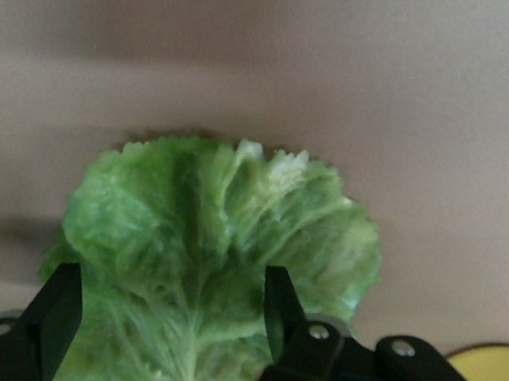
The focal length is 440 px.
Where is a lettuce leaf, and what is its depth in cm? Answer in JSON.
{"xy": [212, 260], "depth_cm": 15.0}
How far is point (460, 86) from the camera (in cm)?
14.1
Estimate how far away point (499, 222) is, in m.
0.159
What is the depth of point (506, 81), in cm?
14.0
